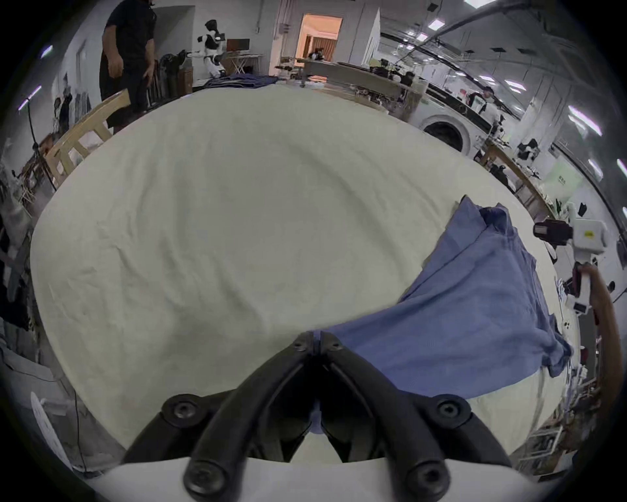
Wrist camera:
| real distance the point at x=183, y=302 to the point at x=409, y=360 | 20.6 cm |
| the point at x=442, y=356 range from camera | 14.1 cm |
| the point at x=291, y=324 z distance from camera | 13.6 cm |
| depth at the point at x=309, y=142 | 28.9 cm |
